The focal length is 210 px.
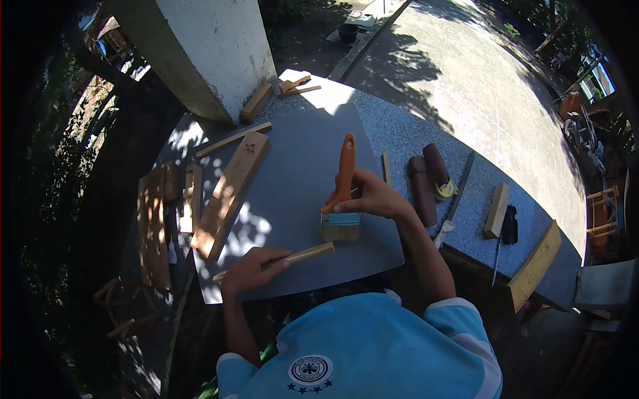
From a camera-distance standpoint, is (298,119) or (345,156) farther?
(298,119)

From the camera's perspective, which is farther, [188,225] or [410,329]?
[188,225]

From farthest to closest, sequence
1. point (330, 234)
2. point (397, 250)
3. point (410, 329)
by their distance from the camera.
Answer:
1. point (397, 250)
2. point (330, 234)
3. point (410, 329)

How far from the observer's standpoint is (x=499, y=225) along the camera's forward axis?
0.394m

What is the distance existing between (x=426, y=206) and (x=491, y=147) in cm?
194.4

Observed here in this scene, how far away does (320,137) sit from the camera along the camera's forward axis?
46.0 centimetres

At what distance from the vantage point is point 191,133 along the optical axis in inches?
19.15

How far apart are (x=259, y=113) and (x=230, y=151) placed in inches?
5.21

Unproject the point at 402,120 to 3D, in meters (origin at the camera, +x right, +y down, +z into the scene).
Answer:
(0.196, -0.222, 0.490)

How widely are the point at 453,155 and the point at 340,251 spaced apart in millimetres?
398

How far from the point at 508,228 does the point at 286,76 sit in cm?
79.6

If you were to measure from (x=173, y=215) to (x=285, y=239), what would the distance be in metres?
0.324

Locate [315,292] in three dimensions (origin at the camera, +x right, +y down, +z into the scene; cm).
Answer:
(-2.5, 17.6, 37.7)

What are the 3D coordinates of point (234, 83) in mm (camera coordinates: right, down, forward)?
(-219, -279, 377)

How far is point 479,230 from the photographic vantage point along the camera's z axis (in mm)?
431

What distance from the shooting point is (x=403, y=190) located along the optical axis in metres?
0.451

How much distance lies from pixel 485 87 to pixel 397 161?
2653 mm

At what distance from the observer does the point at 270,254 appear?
314mm

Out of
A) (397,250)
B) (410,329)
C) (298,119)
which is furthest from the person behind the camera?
(298,119)

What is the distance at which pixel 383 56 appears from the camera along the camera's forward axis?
5.630 ft

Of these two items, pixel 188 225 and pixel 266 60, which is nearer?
pixel 188 225

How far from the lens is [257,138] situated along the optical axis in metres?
0.416

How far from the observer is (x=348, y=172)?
29.5 centimetres
